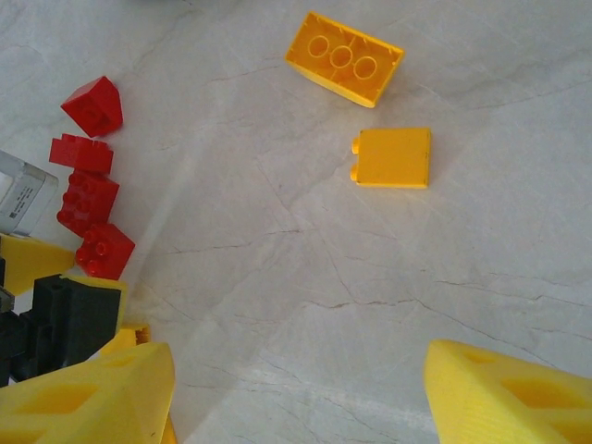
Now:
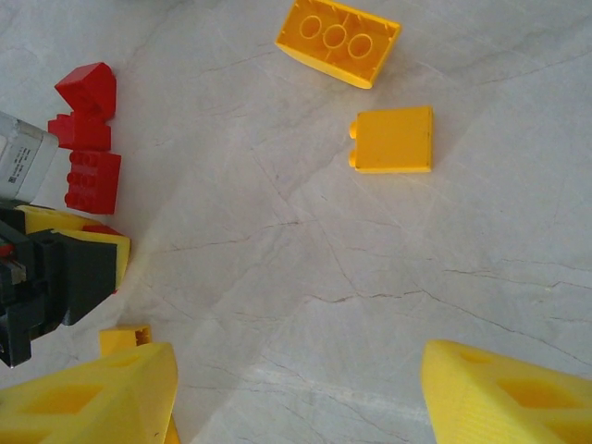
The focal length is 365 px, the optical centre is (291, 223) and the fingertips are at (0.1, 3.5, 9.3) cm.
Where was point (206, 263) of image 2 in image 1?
[208, 266]
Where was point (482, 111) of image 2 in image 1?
[476, 134]
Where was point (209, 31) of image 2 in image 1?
[217, 42]
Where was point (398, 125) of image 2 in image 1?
[399, 144]
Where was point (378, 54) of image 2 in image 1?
[382, 76]
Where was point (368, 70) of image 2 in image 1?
[372, 91]
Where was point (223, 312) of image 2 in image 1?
[222, 314]
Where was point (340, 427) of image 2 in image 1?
[333, 427]
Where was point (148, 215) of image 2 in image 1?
[150, 218]
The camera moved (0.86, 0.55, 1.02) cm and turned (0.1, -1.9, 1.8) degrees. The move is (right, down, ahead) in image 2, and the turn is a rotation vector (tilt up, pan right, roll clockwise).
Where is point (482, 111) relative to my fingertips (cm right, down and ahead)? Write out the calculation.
Match in image 1: (476, 134)
Lens distortion: small
Without the rotation = (476, 134) rotated by (-0.1, 1.9, -1.8) degrees = (488, 127)
Disparity in y = 127 − 111 = 16 px
Pixels from centre = 127 − 223 = -96 px
Depth = (focal length × move down − pixels from centre × move ahead) ÷ disparity = (365 × 0.55 − (-96) × 1.02) ÷ 16 = (200.75 − (-97.92)) ÷ 16 = 298.67 ÷ 16 = 18.7 cm
Right of the camera = (x − centre x) × depth ÷ focal length = (482 − 291) × 18.7 ÷ 365 = 9.8 cm
Down from the camera = (y − centre y) × depth ÷ focal length = (111 − 223) × 18.7 ÷ 365 = -5.7 cm
From the fingertips = (right, down, depth) − fingertips = (9.8, -5.7, 18.7) − (0.1, 3.5, 9.3) = (9.7, -9.2, 9.4) cm
Between the fingers? no
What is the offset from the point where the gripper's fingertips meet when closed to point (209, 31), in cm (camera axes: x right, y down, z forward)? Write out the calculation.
Match in image 1: (217, 42)
Lens distortion: small
Without the rotation = (217, 42) rotated by (-0.1, 1.9, -1.8) degrees = (224, 46)
Disparity in x = 224 − 209 = 15 px
Pixels from centre = 224 − 291 = -67 px
Depth = (focal length × move right − pixels from centre × move ahead) ÷ disparity = (365 × 0.86 − (-67) × 1.02) ÷ 15 = (313.9 − (-68.34)) ÷ 15 = 382.24 ÷ 15 = 25.5 cm
Right of the camera = (x − centre x) × depth ÷ focal length = (209 − 291) × 25.5 ÷ 365 = -5.7 cm
Down from the camera = (y − centre y) × depth ÷ focal length = (31 − 223) × 25.5 ÷ 365 = -13.4 cm
From the fingertips = (right, down, depth) − fingertips = (-5.7, -13.4, 25.5) − (0.1, 3.5, 9.3) = (-5.8, -16.9, 16.2) cm
Between the fingers? no
